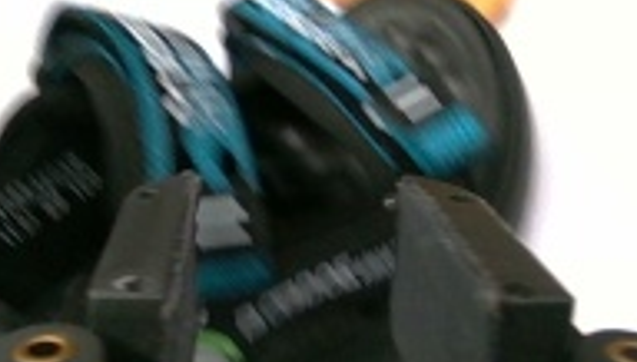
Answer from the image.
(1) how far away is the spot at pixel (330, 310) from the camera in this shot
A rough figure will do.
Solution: 15 centimetres
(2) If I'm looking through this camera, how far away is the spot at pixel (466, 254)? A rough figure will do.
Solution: 8 centimetres
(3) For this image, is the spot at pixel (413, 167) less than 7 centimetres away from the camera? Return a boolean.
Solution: False
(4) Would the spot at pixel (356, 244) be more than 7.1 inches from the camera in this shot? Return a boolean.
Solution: False
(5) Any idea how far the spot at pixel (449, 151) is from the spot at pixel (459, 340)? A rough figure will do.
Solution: 7 centimetres
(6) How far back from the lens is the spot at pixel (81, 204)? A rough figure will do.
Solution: 17 centimetres
